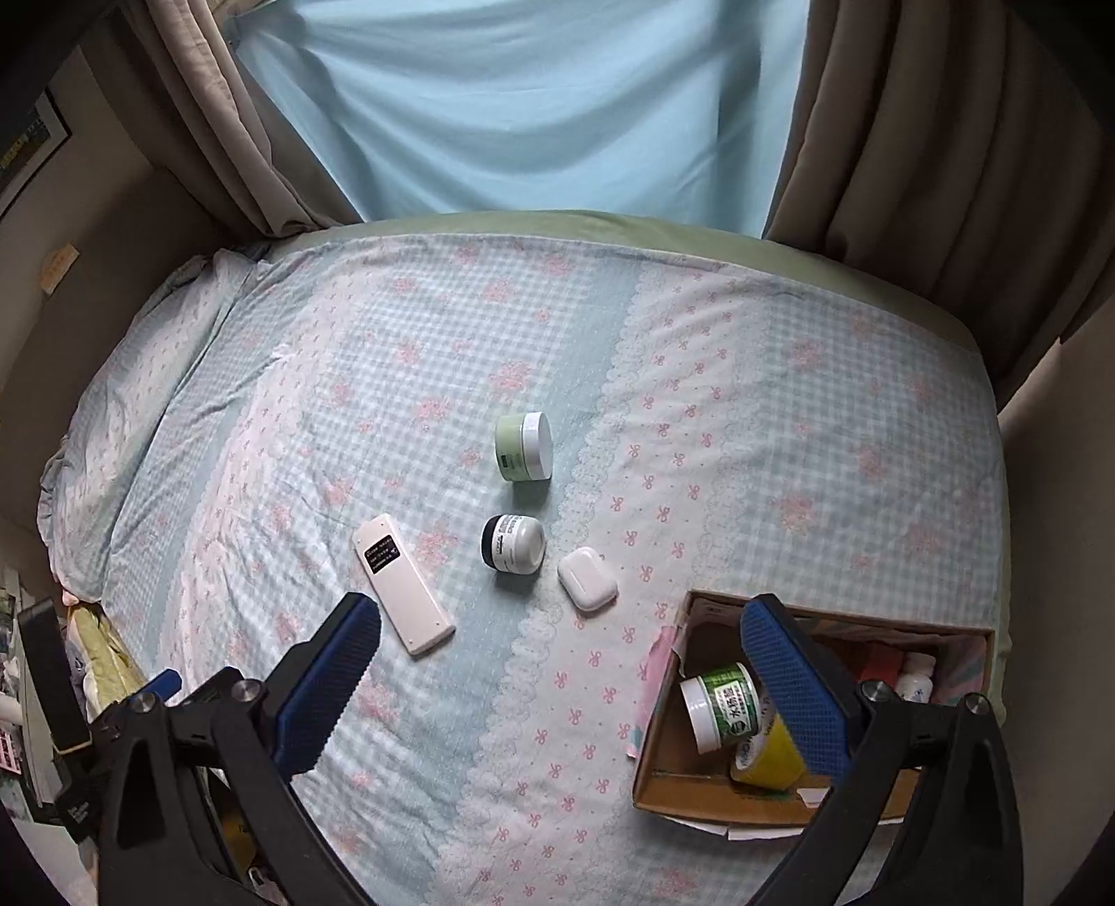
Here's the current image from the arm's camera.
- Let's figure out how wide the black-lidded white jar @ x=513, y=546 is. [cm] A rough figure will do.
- 6 cm.
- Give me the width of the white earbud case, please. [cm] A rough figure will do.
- 5 cm.
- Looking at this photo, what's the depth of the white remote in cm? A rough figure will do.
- 42 cm.
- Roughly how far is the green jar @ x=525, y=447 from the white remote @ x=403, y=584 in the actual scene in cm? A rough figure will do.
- 20 cm.
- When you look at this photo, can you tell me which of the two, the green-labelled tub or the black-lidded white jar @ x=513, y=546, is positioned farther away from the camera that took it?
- The black-lidded white jar.
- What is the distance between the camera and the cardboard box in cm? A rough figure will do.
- 28 cm.
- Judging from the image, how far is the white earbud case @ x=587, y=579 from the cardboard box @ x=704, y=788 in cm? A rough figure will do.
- 23 cm.
